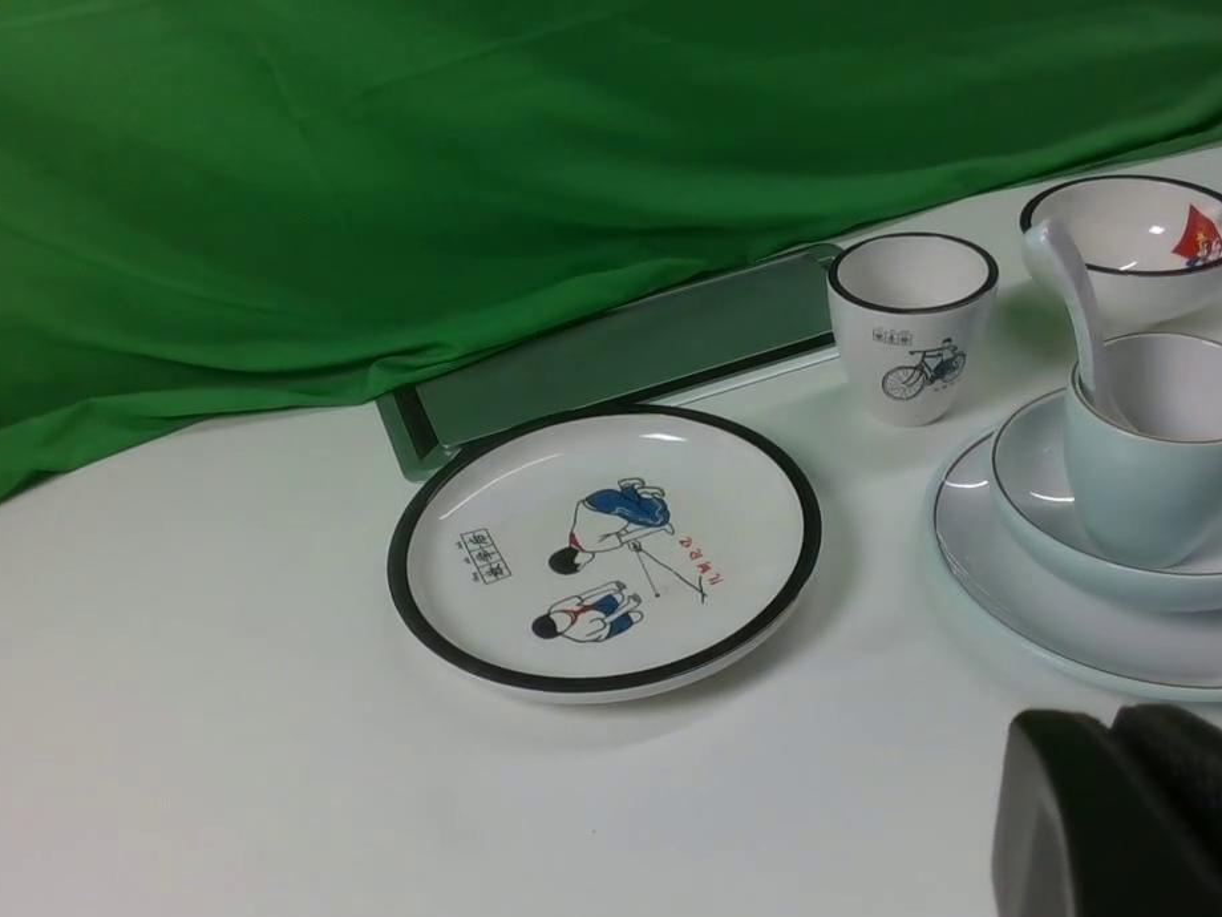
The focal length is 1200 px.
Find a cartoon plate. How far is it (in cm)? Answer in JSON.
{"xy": [607, 542], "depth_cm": 54.2}
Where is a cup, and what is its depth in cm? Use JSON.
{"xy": [914, 281], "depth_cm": 58.6}
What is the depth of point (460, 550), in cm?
54.6
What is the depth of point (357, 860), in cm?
43.1
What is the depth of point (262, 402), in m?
0.663
